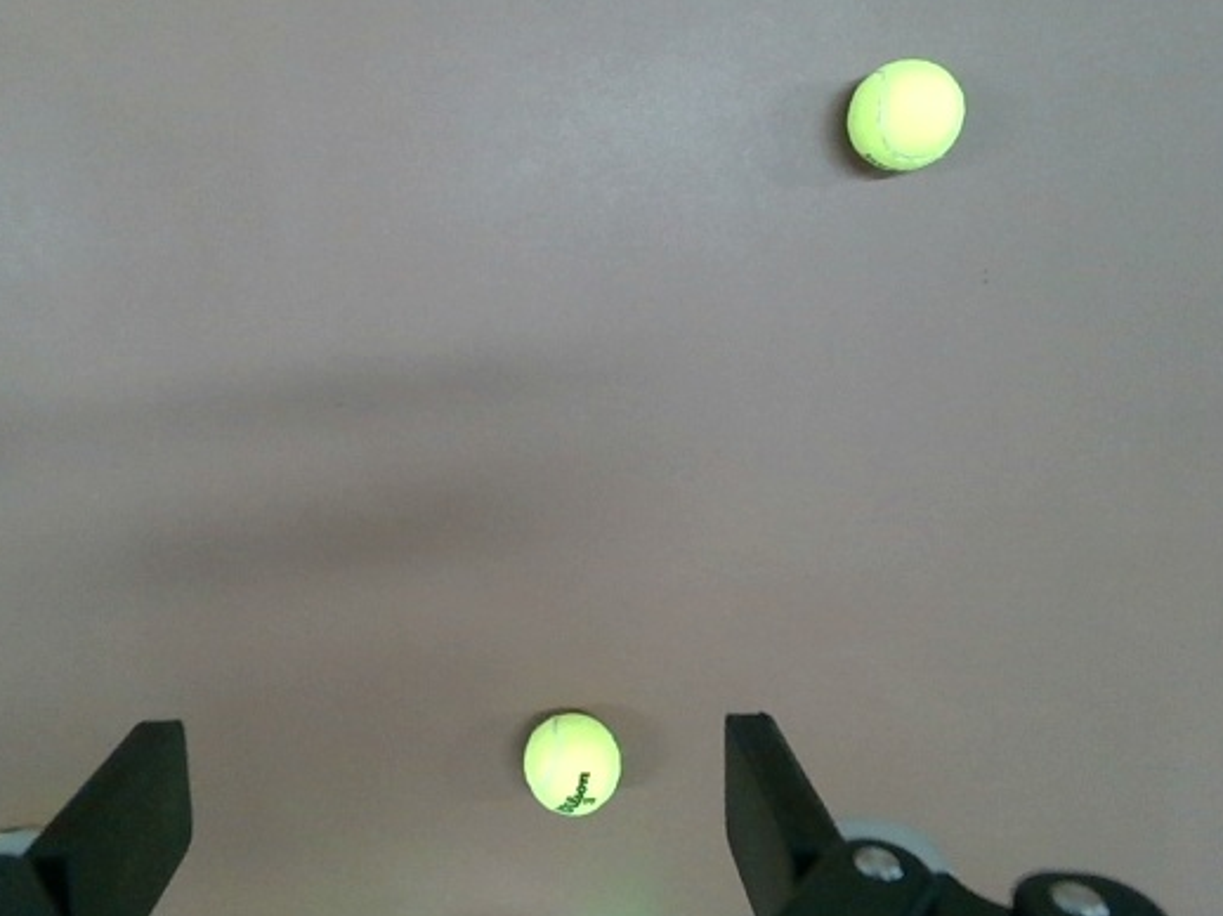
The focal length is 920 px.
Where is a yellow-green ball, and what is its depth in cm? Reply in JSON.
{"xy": [907, 105], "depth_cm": 53.6}
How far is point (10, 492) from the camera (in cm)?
65.3
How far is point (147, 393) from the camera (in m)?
0.637
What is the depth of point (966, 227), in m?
0.604
